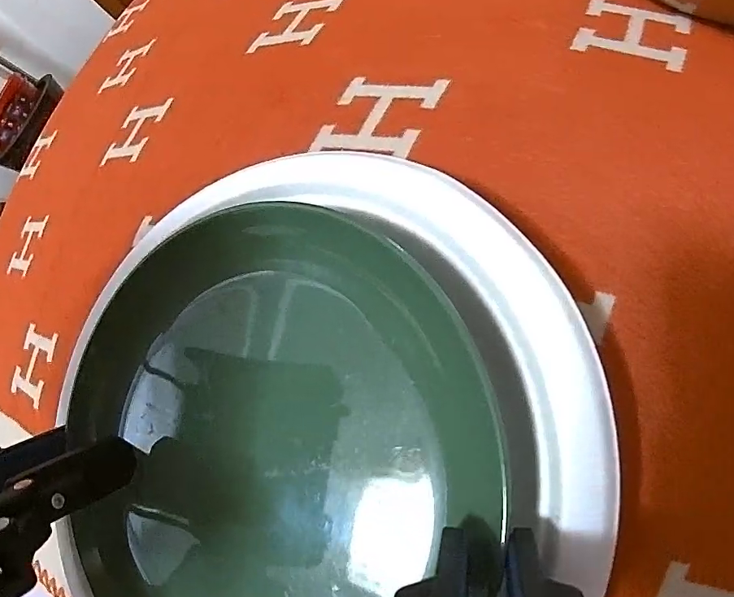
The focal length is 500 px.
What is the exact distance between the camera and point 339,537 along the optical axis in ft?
0.457

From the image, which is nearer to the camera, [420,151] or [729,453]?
[729,453]

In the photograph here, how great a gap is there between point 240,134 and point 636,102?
174 mm

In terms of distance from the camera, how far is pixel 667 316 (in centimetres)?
12.9

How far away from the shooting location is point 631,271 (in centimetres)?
13.8

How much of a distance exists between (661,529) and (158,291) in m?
0.193

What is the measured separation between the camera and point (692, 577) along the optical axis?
10.0cm

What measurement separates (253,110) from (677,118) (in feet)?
0.619

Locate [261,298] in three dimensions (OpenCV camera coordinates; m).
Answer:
(-0.038, -0.001, 0.176)

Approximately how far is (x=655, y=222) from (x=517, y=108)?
0.226 feet

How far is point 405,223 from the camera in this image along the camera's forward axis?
6.07 inches

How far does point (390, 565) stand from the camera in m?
0.129

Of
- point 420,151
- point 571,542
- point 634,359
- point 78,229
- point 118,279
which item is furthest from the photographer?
point 78,229

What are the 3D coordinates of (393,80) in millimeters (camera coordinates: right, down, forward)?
(7, -96, 204)

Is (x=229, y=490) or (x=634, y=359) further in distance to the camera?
(x=229, y=490)

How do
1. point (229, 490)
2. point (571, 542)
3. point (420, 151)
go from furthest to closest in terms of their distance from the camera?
1. point (420, 151)
2. point (229, 490)
3. point (571, 542)

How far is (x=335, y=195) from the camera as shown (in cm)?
16.9

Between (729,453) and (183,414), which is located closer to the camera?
(729,453)

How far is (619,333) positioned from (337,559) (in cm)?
11.1

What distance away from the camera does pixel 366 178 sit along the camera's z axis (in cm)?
16.5

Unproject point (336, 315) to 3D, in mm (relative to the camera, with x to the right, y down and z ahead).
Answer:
(-10, 5, 160)

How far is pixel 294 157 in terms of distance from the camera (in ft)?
0.599

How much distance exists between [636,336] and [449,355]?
57 mm
